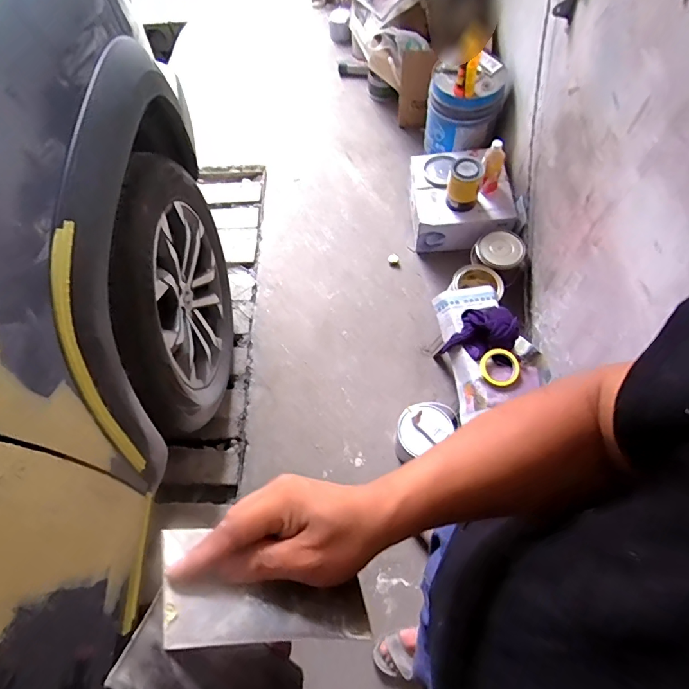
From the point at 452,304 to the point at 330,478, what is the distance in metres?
0.62

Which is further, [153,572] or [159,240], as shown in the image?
[153,572]

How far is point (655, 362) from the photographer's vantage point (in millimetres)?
293

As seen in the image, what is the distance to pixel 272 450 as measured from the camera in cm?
135.9

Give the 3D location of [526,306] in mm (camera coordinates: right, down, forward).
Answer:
(598, -124, 1447)

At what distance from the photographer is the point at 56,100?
1.23 metres

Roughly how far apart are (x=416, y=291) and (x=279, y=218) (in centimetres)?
63.7

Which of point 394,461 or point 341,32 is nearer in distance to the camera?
point 394,461

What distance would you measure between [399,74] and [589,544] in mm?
1916

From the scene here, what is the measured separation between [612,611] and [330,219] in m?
1.67

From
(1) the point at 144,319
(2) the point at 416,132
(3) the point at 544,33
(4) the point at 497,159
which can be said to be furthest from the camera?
(2) the point at 416,132

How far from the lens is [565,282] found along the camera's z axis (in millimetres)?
1224

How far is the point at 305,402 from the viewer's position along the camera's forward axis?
1.41m

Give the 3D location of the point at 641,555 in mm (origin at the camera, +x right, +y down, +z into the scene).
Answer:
(157, 111, 231)

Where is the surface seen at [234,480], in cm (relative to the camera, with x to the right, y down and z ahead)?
(-34.4, 42.7, 138.0)

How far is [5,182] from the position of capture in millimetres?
1208

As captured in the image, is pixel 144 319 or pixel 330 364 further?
pixel 330 364

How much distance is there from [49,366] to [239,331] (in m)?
0.97

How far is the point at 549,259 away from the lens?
1334 millimetres

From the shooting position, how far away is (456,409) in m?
1.25

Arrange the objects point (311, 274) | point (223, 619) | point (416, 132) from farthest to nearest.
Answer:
point (416, 132)
point (311, 274)
point (223, 619)

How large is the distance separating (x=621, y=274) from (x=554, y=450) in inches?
33.75

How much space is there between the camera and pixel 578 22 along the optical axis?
1.04 meters
